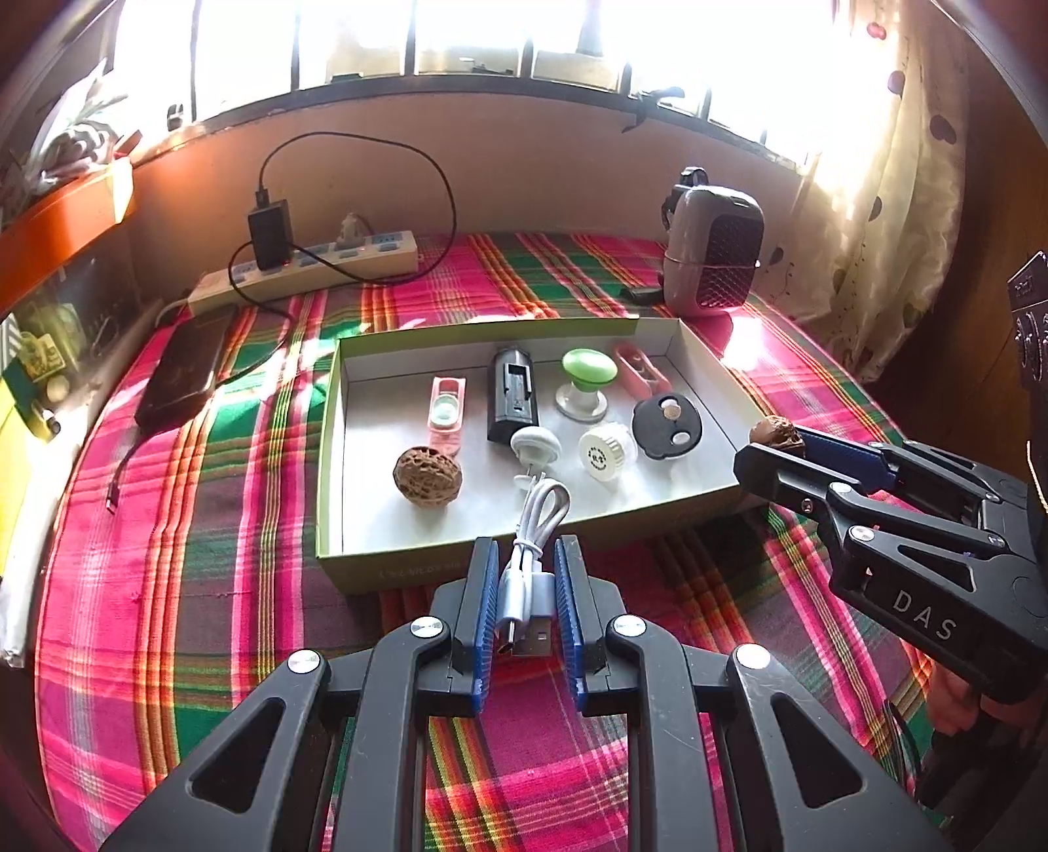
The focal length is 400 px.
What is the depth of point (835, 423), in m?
0.28
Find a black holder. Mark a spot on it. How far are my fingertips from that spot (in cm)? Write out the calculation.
Where the fingertips would meet: pixel (523, 550), depth: about 13.1 cm
Black holder: pixel (513, 404), depth: about 21.5 cm
Forward = object depth - fingertip depth = 21.5 - 13.1 = 8.4 cm
Right of the fingertips: about -0.6 cm
Down from the fingertips: about -5.7 cm
Distance = sqrt(forward^2 + right^2 + down^2) = sqrt(8.4^2 + (-0.6)^2 + (-5.7)^2) = 10.2 cm
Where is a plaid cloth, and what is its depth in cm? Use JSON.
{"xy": [217, 525], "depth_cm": 16.6}
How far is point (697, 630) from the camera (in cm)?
15.9
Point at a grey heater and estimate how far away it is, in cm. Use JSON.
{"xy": [711, 253], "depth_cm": 30.3}
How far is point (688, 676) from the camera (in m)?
0.06
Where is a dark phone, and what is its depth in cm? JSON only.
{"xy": [187, 367], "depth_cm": 23.1}
